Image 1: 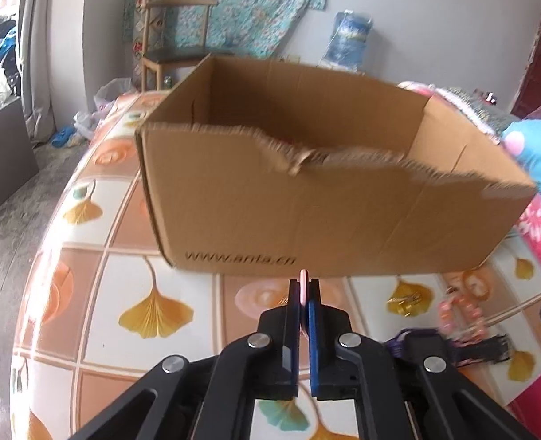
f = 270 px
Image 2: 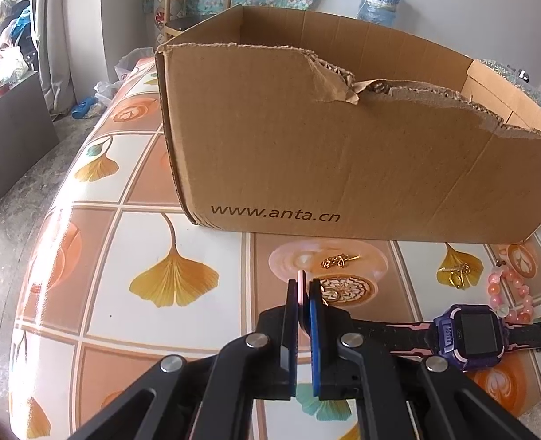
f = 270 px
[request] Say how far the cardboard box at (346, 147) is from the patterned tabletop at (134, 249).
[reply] about 0.14 m
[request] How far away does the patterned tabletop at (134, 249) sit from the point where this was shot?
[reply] about 0.16 m
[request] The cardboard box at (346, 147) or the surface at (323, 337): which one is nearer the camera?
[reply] the surface at (323, 337)
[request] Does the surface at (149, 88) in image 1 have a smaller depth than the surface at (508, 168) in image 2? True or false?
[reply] false
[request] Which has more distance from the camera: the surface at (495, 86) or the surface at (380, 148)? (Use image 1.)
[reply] the surface at (495, 86)
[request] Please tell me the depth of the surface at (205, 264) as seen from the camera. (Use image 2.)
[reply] about 0.16 m
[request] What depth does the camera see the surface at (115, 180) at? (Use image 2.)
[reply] about 0.20 m
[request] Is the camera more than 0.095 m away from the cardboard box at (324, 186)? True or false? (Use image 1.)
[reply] true
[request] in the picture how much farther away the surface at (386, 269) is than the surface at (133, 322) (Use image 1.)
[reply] about 0.05 m
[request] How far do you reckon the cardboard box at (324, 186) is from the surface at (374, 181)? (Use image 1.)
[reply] about 0.03 m
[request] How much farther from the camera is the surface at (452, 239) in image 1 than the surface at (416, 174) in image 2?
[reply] 0.06 m
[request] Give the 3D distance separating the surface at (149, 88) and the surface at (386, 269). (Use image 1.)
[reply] about 1.61 m
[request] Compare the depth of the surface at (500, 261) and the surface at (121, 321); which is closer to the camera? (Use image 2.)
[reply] the surface at (121, 321)
